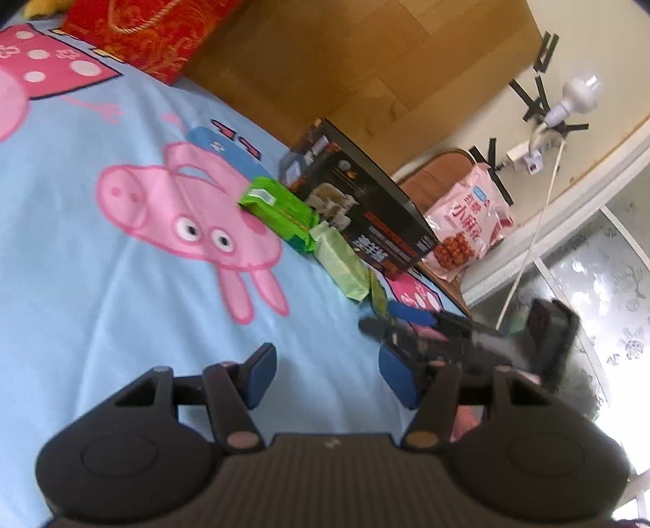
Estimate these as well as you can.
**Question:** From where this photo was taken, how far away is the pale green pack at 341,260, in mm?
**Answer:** 264 mm.

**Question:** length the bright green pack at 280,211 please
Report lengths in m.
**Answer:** 0.070 m.

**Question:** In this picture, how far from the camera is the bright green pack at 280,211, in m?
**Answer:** 0.243 m.

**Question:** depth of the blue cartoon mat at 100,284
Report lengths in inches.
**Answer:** 4.4 in.

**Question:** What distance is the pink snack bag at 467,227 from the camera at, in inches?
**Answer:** 20.7 in.

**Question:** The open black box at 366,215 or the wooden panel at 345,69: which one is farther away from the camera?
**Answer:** The wooden panel.

